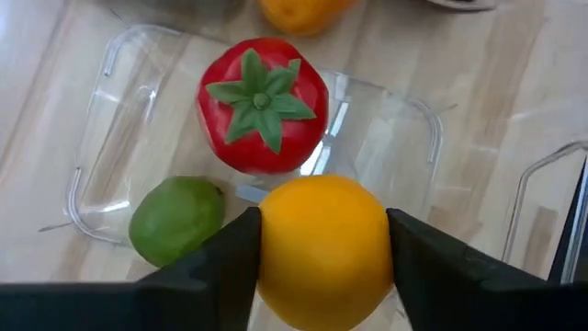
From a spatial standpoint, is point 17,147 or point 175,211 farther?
point 17,147

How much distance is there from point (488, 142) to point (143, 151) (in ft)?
0.772

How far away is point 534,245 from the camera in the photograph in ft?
0.688

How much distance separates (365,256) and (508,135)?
0.187 meters

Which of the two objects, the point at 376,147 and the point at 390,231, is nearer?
the point at 390,231

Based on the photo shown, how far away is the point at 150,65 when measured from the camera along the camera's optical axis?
0.633 ft

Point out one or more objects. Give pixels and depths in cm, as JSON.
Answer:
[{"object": "lime", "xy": [176, 218], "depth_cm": 15.0}, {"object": "orange fruit", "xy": [323, 241], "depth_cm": 8.5}, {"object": "red tomato", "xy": [264, 104], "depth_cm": 13.1}]

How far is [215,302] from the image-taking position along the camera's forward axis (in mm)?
62

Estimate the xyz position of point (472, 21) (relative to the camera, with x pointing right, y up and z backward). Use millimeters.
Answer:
(125, 104, -210)

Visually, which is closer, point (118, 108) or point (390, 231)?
point (390, 231)

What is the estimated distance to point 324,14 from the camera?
16.5 cm

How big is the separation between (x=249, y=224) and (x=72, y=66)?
183mm

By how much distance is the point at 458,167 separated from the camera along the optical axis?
20.7 cm

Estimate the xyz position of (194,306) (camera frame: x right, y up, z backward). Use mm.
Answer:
(-18, -25, -52)

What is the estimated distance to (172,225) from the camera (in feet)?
0.489

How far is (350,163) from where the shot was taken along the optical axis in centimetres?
20.1

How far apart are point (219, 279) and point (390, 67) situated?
18.8cm

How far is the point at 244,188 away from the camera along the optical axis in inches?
7.70
